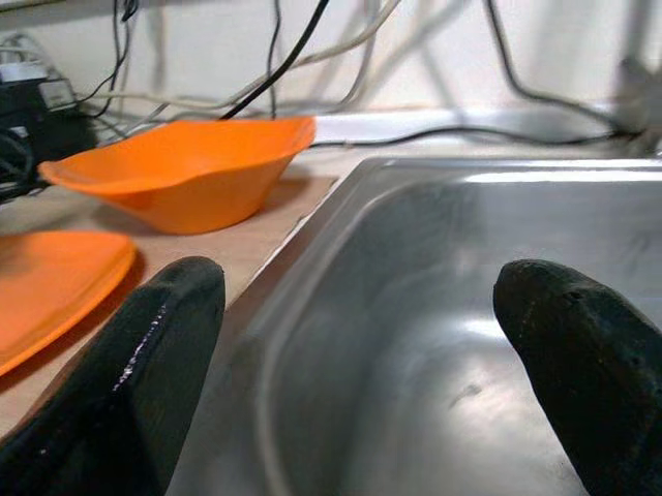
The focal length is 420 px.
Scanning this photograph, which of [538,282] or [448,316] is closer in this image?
[538,282]

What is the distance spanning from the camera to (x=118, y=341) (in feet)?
0.208

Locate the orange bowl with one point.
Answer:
(187, 176)

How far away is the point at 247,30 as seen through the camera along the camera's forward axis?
0.488 meters

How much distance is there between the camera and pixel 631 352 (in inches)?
2.45

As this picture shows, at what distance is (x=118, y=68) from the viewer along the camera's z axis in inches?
22.54

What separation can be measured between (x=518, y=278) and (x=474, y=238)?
32.3cm

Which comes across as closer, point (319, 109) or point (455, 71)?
point (455, 71)

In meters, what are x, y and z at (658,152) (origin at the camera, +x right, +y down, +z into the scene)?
(0.288, -0.081, 0.365)

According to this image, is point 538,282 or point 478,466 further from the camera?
point 478,466

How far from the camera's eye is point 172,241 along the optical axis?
30.5 cm

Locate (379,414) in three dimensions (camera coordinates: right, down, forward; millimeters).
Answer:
(40, 143, 346)

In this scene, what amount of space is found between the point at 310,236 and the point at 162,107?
396mm

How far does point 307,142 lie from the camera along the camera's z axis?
0.309m

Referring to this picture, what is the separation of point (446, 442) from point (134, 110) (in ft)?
1.878

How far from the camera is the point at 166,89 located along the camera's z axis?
1.841ft

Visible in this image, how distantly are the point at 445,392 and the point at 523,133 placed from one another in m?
0.278

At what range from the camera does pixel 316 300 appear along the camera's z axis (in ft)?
0.789
